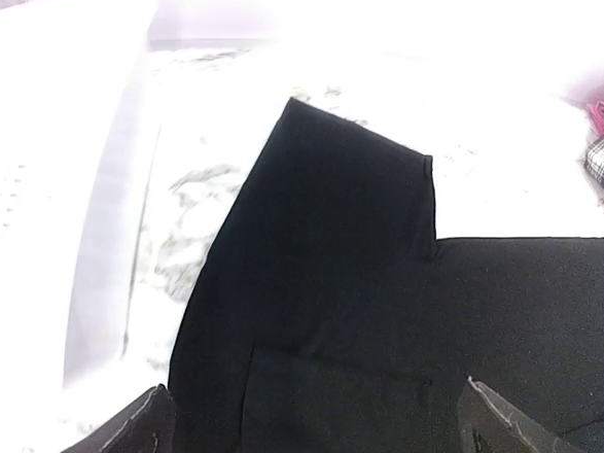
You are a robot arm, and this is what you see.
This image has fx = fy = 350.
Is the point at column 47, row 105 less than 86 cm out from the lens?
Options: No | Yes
Yes

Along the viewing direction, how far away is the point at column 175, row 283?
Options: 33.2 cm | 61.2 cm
33.2 cm

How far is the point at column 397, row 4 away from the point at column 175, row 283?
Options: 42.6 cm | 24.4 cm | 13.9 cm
42.6 cm

